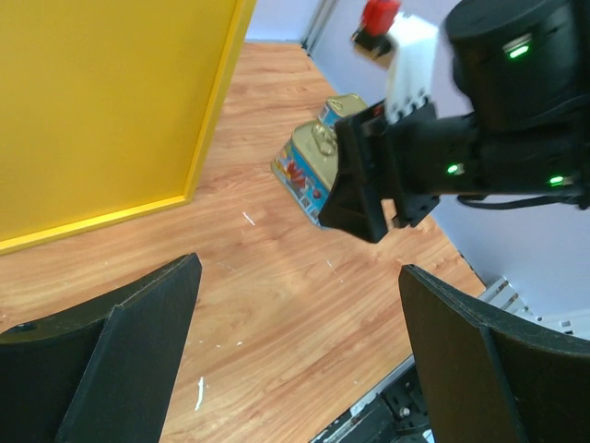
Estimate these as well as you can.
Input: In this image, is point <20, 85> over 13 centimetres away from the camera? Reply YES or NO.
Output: YES
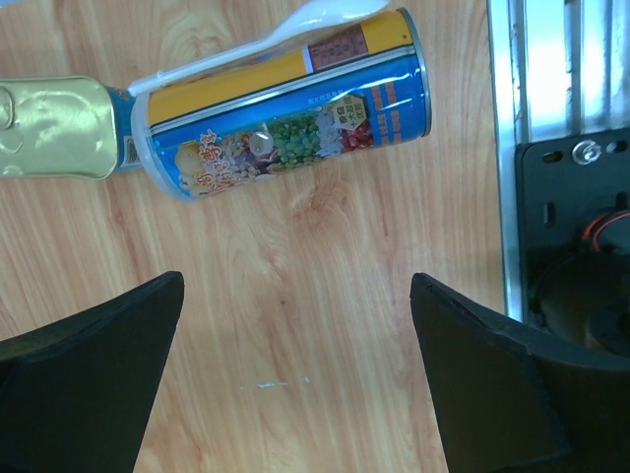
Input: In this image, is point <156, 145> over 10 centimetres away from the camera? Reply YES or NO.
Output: YES
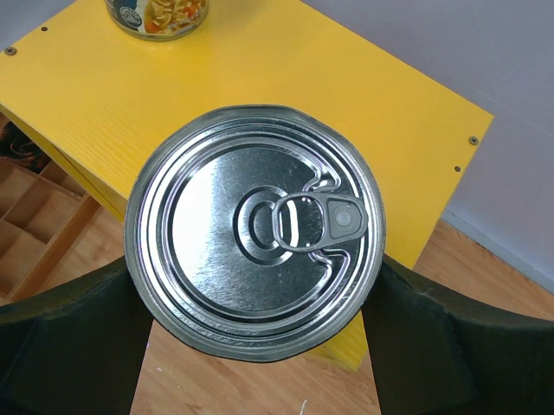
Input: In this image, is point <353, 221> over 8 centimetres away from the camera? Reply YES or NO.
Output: YES
